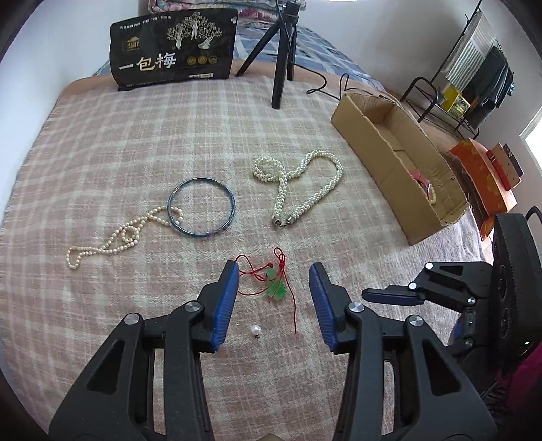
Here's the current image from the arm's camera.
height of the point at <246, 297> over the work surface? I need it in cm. ~0.0 cm
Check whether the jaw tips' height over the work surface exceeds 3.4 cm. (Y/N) Y
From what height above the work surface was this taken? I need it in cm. ~18.4 cm
